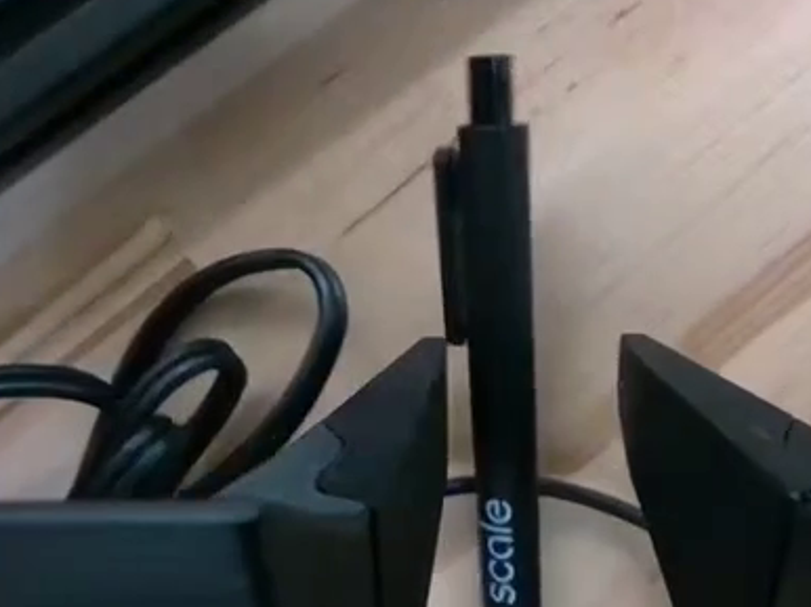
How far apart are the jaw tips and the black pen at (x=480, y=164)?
around 3.6 cm
